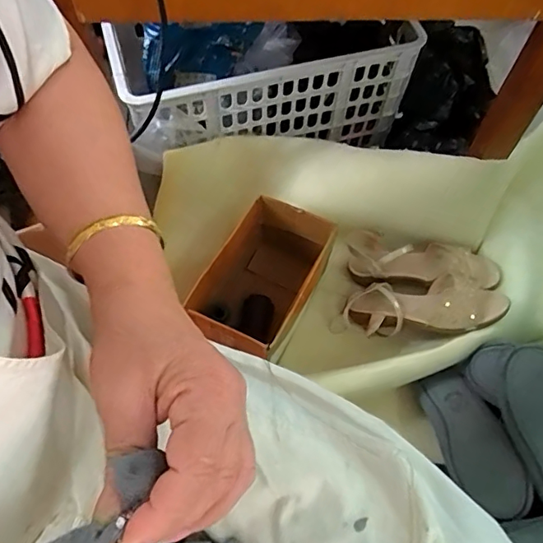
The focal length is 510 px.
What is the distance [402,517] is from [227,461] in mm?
158

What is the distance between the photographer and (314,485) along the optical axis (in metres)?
0.329

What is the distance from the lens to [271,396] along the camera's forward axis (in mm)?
378

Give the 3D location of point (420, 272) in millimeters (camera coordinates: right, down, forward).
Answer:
(253, 2, 861)

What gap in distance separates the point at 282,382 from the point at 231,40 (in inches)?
24.47

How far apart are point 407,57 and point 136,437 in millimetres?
783

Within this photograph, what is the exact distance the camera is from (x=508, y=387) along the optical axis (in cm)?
69.5

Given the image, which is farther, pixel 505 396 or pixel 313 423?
pixel 505 396

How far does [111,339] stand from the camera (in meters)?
0.249

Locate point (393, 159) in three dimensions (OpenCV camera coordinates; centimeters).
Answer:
(19.8, -18.2, 81.9)

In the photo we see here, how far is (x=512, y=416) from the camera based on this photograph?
694 mm

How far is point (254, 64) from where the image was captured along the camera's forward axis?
2.743 feet

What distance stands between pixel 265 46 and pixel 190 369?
0.713 metres

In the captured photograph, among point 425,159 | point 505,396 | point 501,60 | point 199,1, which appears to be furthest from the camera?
point 501,60

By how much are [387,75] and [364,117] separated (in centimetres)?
9.9

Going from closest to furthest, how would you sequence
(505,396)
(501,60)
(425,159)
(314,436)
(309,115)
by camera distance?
(314,436) → (505,396) → (425,159) → (309,115) → (501,60)

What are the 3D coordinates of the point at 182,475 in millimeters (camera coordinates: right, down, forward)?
(-38, 87, 216)

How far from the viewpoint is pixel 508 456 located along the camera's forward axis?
69.8cm

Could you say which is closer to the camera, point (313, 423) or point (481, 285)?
point (313, 423)

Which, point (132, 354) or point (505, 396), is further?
point (505, 396)

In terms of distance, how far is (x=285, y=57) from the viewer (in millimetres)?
829

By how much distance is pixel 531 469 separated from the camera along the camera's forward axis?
675 millimetres

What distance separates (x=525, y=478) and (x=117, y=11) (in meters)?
0.755
